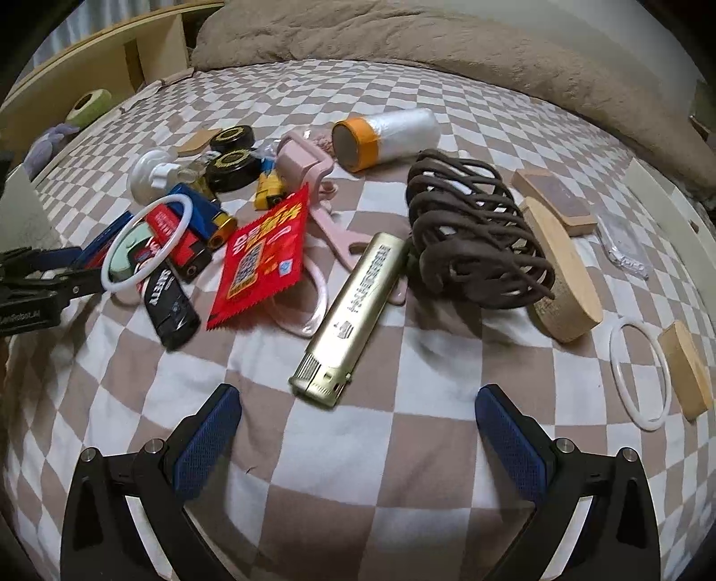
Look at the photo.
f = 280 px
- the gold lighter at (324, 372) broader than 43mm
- No
